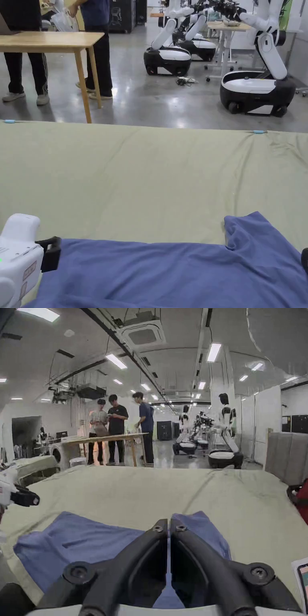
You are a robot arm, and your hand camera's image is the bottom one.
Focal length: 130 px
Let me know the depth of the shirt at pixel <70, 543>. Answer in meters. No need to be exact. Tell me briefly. Approximately 0.3 m.
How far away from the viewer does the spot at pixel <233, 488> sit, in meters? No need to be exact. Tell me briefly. I'd say 0.6 m.
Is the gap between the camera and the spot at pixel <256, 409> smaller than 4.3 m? yes
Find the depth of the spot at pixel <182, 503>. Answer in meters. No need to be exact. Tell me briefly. I'd say 0.5 m.
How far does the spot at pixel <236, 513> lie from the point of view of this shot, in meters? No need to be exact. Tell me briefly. It's about 0.4 m away.
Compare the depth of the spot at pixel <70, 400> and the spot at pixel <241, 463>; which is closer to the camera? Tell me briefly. The spot at pixel <241, 463> sits closer.
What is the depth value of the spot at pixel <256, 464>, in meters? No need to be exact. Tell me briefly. I'd estimate 2.4 m.
